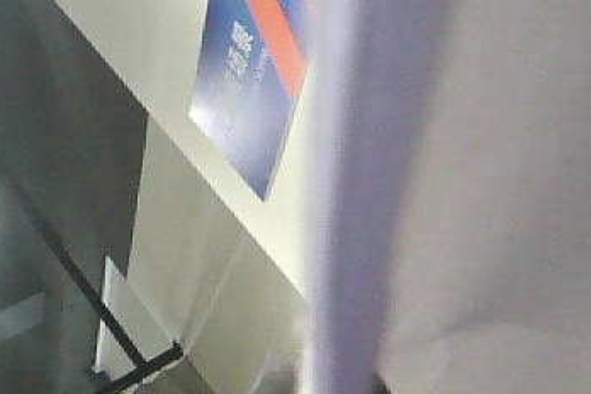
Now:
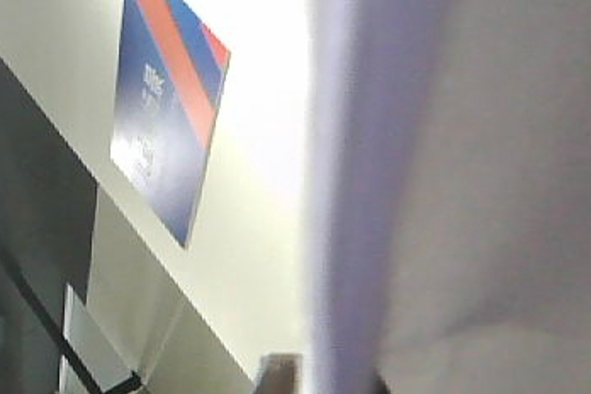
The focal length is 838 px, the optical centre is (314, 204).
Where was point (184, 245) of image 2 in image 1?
[263, 196]
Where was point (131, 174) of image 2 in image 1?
[211, 131]
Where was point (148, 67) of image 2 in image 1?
[237, 24]
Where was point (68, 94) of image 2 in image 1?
[147, 56]
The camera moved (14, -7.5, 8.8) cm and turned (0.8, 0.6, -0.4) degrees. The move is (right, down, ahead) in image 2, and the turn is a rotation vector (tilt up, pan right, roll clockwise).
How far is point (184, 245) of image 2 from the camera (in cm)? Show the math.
Match in image 1: (263, 196)
Lens distortion: small
With the camera's turn undone = (263, 196) rotated by (-0.8, -0.6, 0.4) degrees = (254, 207)
Shift in x = 254 − 184 = 70 px
Pixels from centre = 254 − 314 = -60 px
Depth = (focal length × move right − pixels from centre × move ahead) / shift = (838 × 14 − (-60) × 8.8) / 70 = (11732 − (-528)) / 70 = 12260 / 70 = 175.1 cm
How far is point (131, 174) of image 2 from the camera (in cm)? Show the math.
Match in image 1: (211, 131)
Lens distortion: small
With the camera's turn undone = (211, 131) rotated by (-0.8, -0.6, 0.4) degrees = (203, 142)
Shift in x = 203 − 131 = 72 px
Pixels from centre = 203 − 314 = -111 px
Depth = (focal length × move right − pixels from centre × move ahead) / shift = (838 × 14 − (-111) × 8.8) / 72 = (11732 − (-976.8)) / 72 = 12708.8 / 72 = 176.5 cm
